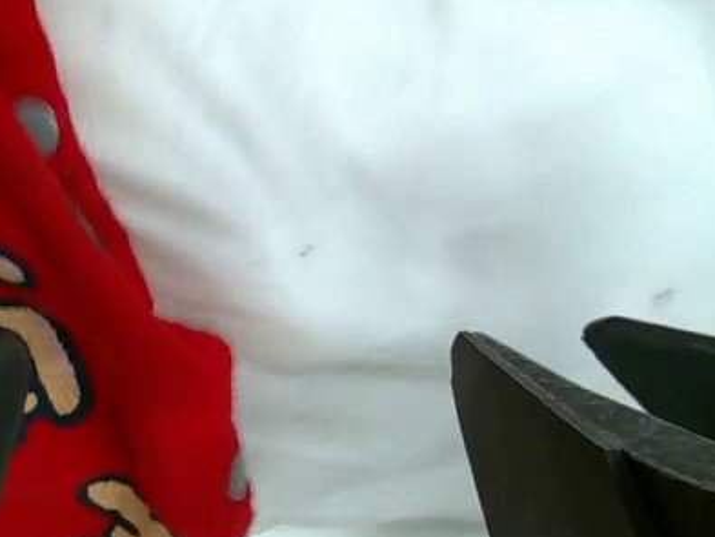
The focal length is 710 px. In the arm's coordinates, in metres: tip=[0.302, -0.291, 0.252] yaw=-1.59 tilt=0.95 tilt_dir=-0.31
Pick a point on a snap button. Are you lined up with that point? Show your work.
Snap button: at (35, 113)
Spot straight below the gripper: (171, 327)
Error right in the picture ≈ -0.037 m
Error up in the picture ≈ 0.058 m
Picture right, in the arm's axes = (cos(yaw), sin(yaw)) = (cos(-1.59), sin(-1.59)) = (-0.019, -1.000)
Picture up, in the arm's axes = (-sin(yaw), cos(yaw)) = (1.000, -0.019)
Move = error right · picture right + error up · picture up = -0.037 · (-0.019, -1.000) + 0.058 · (1.000, -0.019) = (0.059, 0.036) m
Target = tip + move = (0.302, -0.291) + (0.059, 0.036) = (0.361, -0.255) m
Length of the move = √(0.059² + 0.036²) = 0.069 m
Lined up (within 0.02 m)? 0.069 ≥ 0.02, so no
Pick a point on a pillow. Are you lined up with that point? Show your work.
Pillow: at (379, 130)
Spot straight below the gripper: (171, 327)
Error right in the picture ≈ 0.073 m
Error up in the picture ≈ 0.063 m
Picture right, in the arm's axes = (cos(yaw), sin(yaw)) = (cos(-1.59), sin(-1.59)) = (-0.019, -1.000)
Picture up, in the arm's axes = (-sin(yaw), cos(yaw)) = (1.000, -0.019)
Move = error right · picture right + error up · picture up = 0.073 · (-0.019, -1.000) + 0.063 · (1.000, -0.019) = (0.062, -0.074) m
Target = tip + move = (0.302, -0.291) + (0.062, -0.074) = (0.364, -0.365) m
Length of the move = √(0.062² + (-0.074)²) = 0.097 m
Lined up (within 0.02 m)? 0.097 ≥ 0.02, so no
